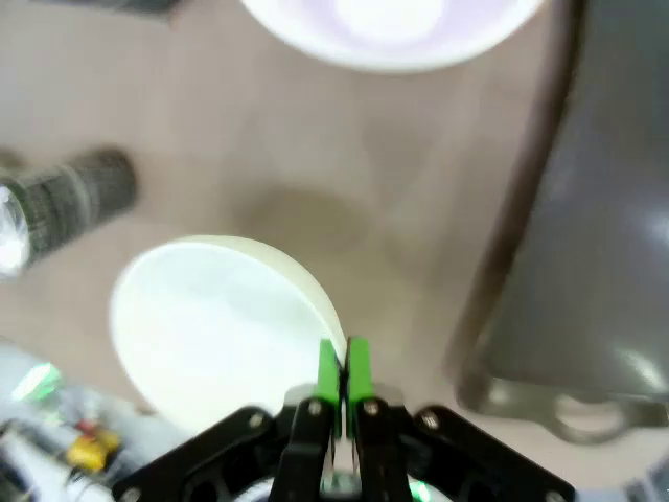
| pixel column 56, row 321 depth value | 12.0 in |
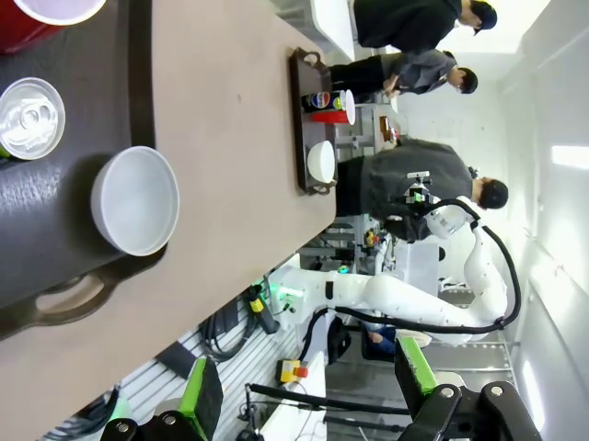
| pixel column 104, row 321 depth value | 14.1 in |
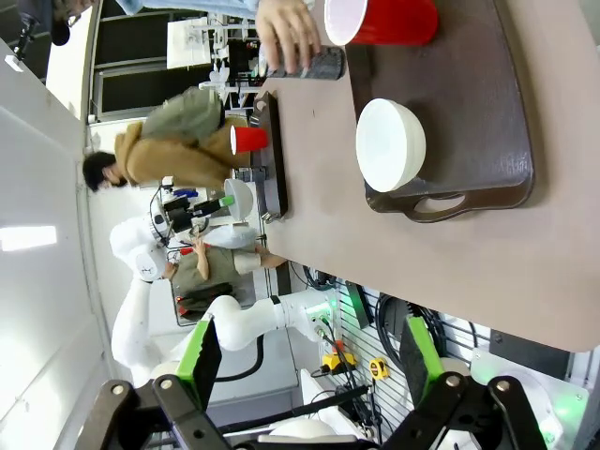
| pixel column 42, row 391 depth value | 81.6 in |
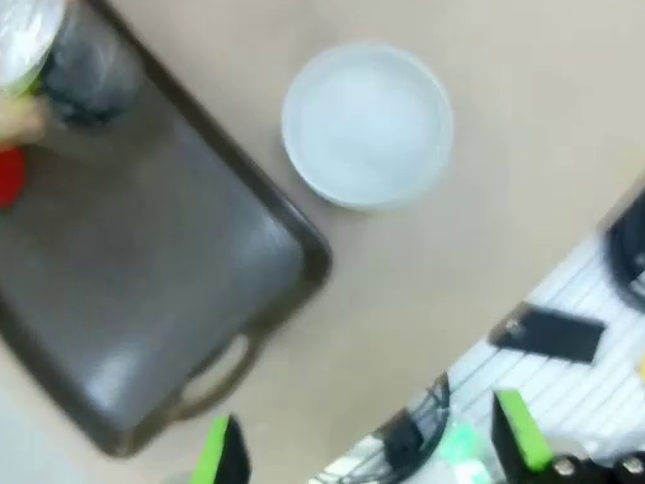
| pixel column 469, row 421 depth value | 21.6 in |
